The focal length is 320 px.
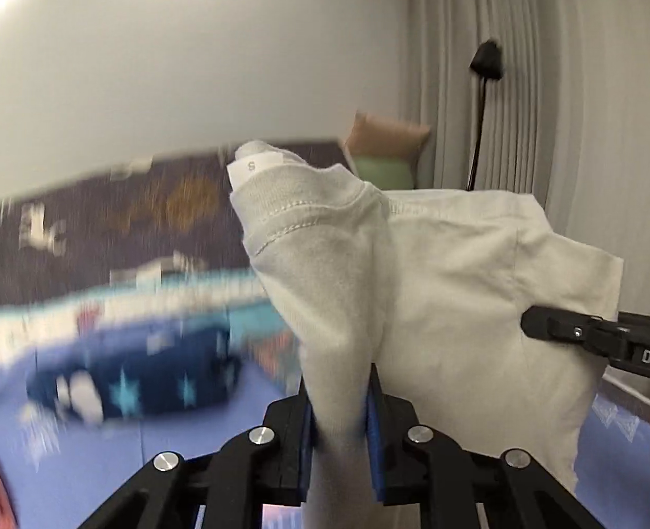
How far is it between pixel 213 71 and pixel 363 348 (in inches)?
54.93

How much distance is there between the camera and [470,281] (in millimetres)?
178

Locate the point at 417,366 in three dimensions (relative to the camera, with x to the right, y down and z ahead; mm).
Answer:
(48, 52, 154)

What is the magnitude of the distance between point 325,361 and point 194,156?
1.215 meters

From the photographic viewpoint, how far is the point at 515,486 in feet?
0.156

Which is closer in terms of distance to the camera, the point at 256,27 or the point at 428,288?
the point at 428,288

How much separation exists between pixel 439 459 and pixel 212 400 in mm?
375

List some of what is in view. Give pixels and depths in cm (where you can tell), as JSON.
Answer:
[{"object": "navy star-patterned roll", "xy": [138, 387], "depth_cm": 33.6}, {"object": "pale beige small shirt", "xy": [450, 288], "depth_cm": 17.4}, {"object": "blue bedspread", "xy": [86, 454]}]

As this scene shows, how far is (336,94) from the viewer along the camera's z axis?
4.515 feet

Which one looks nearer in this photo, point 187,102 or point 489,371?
point 489,371

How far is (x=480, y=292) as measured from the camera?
177 mm

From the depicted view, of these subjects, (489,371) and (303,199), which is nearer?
(303,199)

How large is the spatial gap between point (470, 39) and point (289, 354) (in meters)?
1.493

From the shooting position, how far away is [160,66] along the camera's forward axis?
39.23 inches

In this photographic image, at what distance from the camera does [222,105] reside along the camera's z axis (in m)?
1.162

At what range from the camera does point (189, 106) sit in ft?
3.623

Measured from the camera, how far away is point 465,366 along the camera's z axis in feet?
0.532

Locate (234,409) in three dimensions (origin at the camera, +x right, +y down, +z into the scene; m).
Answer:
(-0.121, 0.188, 0.378)
